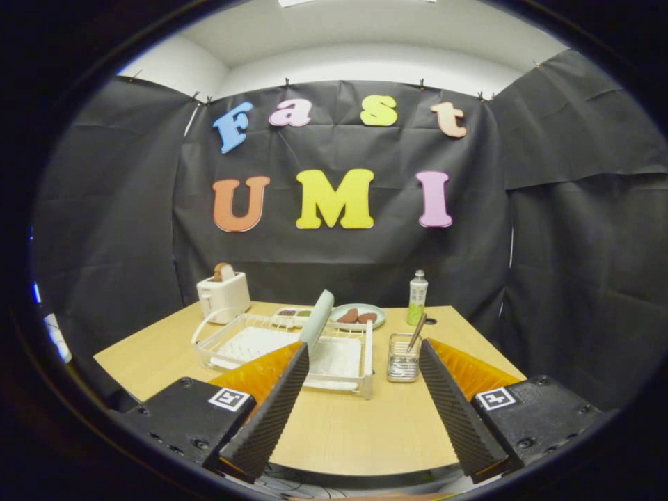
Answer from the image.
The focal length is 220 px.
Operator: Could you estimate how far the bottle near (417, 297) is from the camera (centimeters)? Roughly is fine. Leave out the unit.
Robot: 66
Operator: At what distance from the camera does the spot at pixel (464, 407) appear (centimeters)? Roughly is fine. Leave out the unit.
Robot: 5
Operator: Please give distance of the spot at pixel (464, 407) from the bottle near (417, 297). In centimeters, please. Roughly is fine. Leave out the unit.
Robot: 65
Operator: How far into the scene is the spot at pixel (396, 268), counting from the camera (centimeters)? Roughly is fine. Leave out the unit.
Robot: 95
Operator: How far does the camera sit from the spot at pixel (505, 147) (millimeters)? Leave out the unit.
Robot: 775
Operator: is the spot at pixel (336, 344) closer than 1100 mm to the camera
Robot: Yep.
